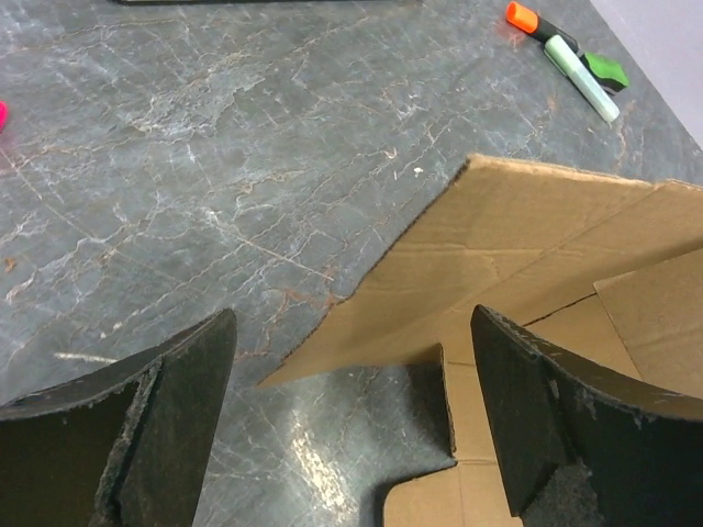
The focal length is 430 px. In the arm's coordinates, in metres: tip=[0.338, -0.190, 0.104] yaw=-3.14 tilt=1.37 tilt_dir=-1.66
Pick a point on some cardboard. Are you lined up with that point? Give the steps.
Cardboard: at (521, 236)
Going straight down, the gripper lands at: (353, 318)
Error right in the picture: about 0.023 m
Error up in the picture: about 0.006 m
Picture right, in the arm's axes = (cos(yaw), sin(yaw)) = (cos(-3.14), sin(-3.14)) = (-1.000, -0.002)
Picture up, in the arm's axes = (-sin(yaw), cos(yaw)) = (0.002, -1.000)
Move = error right * picture right + error up * picture up = 0.023 * (-1.000, -0.002) + 0.006 * (0.002, -1.000) = (-0.023, -0.006) m
New position = tip + move = (0.338, -0.190) + (-0.023, -0.006) = (0.315, -0.196) m
Distance to move = sqrt((-0.023)^2 + (-0.006)^2) = 0.024 m
Lined up (within 0.02 m)? 0.024 >= 0.02, so no
